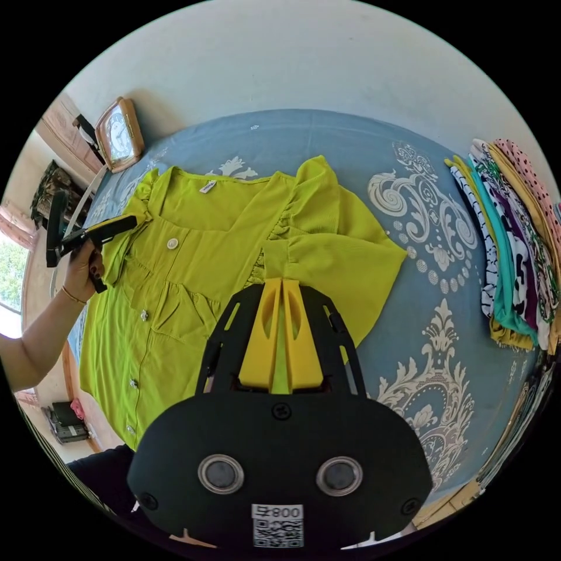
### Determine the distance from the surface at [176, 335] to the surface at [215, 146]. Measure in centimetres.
43.9 centimetres.

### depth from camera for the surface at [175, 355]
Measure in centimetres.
19.9 centimetres.

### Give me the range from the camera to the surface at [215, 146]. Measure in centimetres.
30.9 centimetres.

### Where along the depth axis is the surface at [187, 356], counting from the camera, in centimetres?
19.7 centimetres.

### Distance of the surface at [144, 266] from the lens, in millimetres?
246 millimetres.

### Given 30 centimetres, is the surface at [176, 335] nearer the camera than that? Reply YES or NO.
YES.

